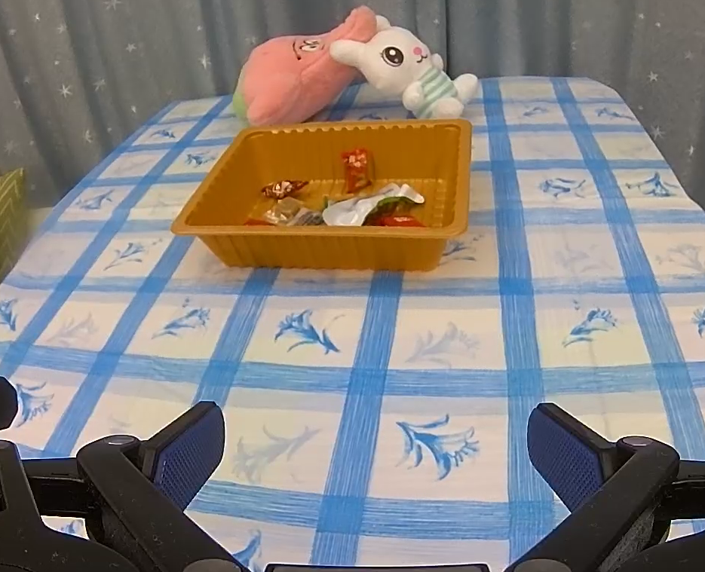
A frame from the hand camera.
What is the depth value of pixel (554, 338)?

Roughly 0.425 m from the viewpoint.

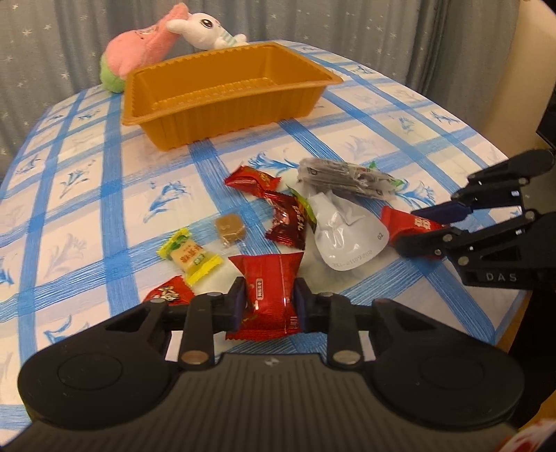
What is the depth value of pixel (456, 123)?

Roughly 0.363 m from the viewpoint.

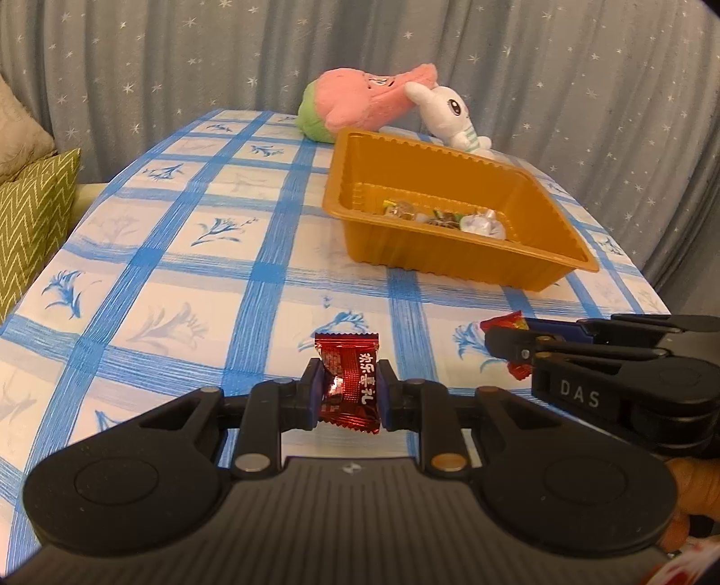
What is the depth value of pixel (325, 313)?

Roughly 0.251 m from the viewpoint.

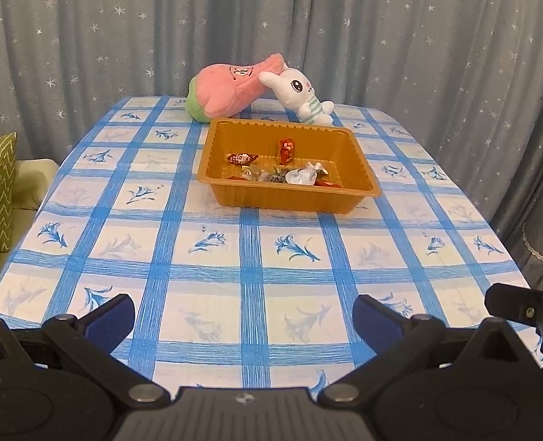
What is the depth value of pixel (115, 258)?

Roughly 0.402 m from the viewpoint.

